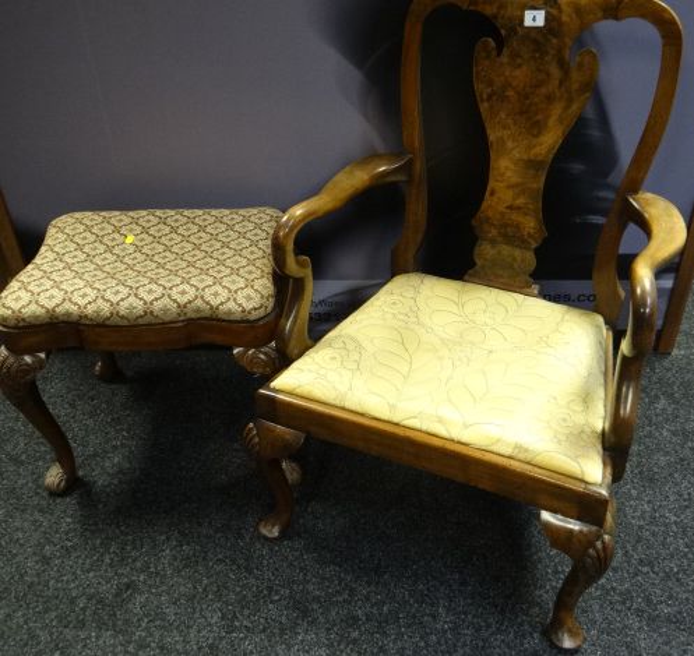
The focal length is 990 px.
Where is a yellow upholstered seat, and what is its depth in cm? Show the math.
Location: (468, 371)
Endpoints: (317, 344), (602, 397)
Size in pixels = √((602 - 317)² + (397 - 344)²) = 290 px
True size ≈ 50.0 cm
Distance = focal length · true size / size in pixels = 990 · 50.0 / 290 = 170.7 cm
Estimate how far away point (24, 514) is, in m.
2.065
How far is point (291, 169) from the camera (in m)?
2.306
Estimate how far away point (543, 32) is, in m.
1.778
